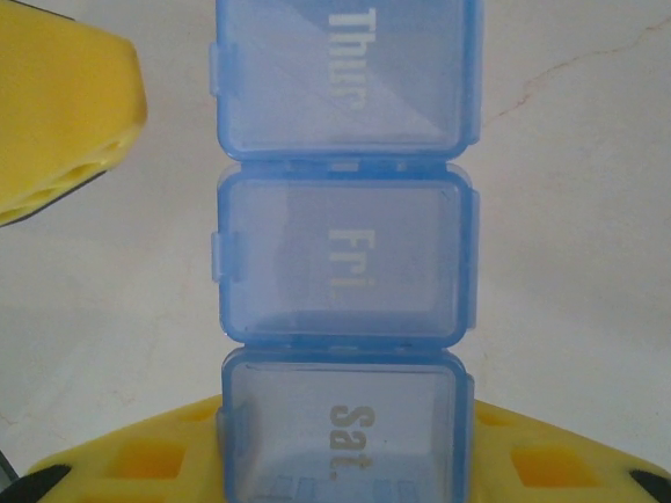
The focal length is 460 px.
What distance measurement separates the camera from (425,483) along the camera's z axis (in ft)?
0.222

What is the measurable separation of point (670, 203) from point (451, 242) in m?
0.148

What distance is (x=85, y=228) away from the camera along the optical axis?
330 millimetres

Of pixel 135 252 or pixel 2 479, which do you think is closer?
pixel 135 252

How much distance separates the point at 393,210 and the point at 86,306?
0.312 metres

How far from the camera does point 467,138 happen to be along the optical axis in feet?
0.214

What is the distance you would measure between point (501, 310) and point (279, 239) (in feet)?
0.478

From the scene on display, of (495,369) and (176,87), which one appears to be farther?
(176,87)

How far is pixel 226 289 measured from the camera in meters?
0.068

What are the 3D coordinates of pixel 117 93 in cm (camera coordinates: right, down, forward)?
(-4.1, -3.0, 8.5)

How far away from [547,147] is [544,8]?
0.064 m

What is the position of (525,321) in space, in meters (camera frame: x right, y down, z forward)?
(0.077, 0.028, 0.183)

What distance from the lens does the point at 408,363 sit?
6.7 centimetres

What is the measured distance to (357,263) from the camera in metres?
0.066

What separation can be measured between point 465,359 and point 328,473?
0.136 m

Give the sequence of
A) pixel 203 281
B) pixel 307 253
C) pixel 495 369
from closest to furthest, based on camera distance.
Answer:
pixel 307 253
pixel 495 369
pixel 203 281

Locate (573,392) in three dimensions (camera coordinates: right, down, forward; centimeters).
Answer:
(9.1, 5.4, 17.1)

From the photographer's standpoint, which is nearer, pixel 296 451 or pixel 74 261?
pixel 296 451

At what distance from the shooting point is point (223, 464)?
0.231ft

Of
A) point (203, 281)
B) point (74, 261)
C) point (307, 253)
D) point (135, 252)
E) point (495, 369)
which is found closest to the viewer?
point (307, 253)

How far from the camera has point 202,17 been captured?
304 millimetres

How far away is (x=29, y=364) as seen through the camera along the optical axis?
338 mm

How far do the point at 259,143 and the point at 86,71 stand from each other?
0.044m
